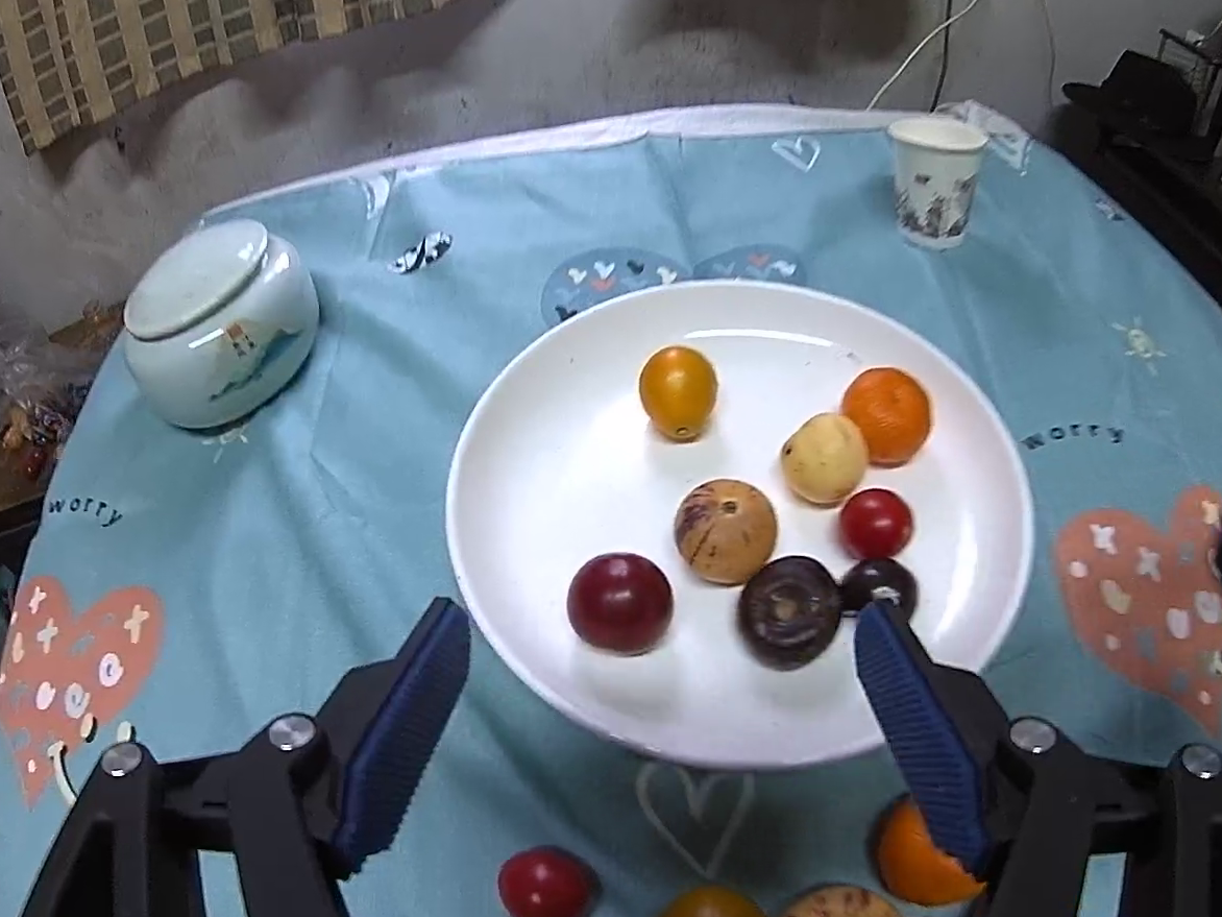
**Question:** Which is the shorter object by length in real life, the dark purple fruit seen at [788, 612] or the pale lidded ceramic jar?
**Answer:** The dark purple fruit

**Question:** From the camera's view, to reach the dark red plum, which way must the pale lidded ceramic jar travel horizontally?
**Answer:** Right

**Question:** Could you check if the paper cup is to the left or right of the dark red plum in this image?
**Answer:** Right

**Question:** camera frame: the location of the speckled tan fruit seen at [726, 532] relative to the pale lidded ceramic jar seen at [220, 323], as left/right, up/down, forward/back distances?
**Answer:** 26.3 centimetres right, then 9.7 centimetres down, then 4.8 centimetres back

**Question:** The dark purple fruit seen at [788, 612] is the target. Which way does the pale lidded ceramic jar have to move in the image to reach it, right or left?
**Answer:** Right

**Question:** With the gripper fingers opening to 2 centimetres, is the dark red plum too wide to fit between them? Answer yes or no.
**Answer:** Yes

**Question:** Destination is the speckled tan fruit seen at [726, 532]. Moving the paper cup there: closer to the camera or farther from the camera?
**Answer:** Closer

